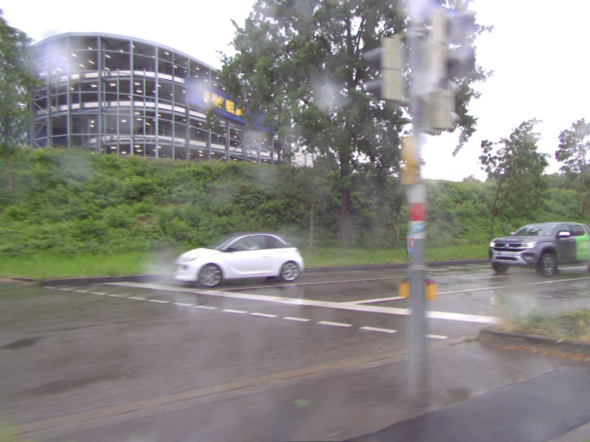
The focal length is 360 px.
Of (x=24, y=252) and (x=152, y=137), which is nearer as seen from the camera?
(x=24, y=252)

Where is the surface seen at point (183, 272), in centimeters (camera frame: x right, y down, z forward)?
(-304, 135, 1014)

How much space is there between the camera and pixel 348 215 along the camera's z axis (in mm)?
23729

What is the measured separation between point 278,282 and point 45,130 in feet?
224

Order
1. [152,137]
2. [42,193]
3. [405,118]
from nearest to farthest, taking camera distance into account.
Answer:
[405,118], [42,193], [152,137]

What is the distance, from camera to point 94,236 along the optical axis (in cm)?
1645

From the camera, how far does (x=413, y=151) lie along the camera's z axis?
20.8 meters

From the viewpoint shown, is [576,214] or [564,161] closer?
[576,214]

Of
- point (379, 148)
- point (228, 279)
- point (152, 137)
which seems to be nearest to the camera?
point (228, 279)

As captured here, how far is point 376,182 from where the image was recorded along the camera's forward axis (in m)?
18.6

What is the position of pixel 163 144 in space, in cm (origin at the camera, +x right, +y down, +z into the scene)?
(-2139, -1203, 6126)

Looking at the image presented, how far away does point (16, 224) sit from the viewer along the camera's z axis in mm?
16585

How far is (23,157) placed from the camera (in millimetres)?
23321

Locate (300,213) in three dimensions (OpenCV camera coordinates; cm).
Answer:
(43, -48, 2542)

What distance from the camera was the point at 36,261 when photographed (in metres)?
12.8

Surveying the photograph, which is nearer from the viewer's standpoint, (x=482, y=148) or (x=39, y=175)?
(x=39, y=175)

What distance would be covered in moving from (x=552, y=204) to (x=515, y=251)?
115 feet

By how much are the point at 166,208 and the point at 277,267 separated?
1218cm

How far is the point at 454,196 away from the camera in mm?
35286

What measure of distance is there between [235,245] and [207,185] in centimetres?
1551

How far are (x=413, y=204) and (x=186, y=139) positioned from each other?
207ft

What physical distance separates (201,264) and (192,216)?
11.0m

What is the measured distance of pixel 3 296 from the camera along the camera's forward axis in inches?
545
